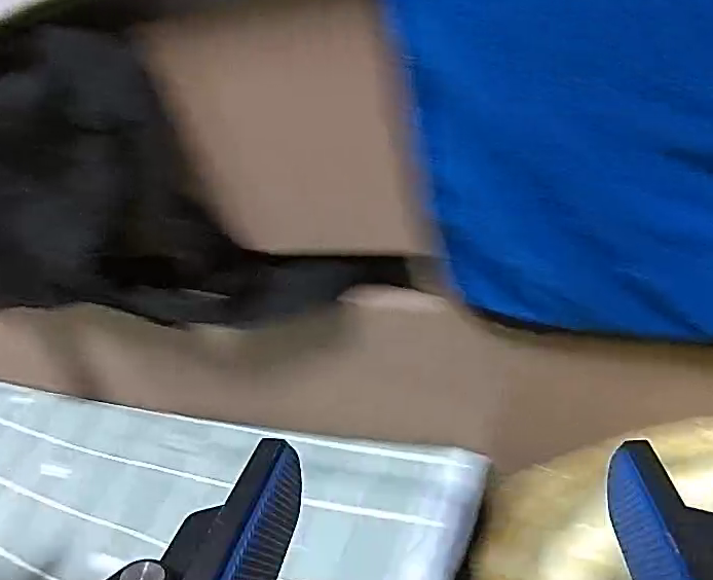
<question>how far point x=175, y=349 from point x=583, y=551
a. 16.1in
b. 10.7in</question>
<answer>b</answer>
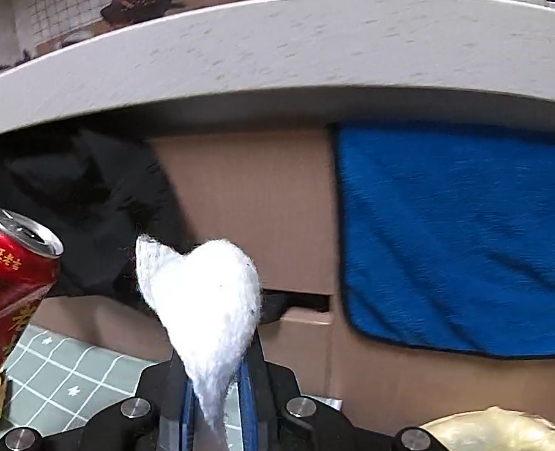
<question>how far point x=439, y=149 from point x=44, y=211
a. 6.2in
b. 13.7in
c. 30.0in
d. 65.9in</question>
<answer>b</answer>
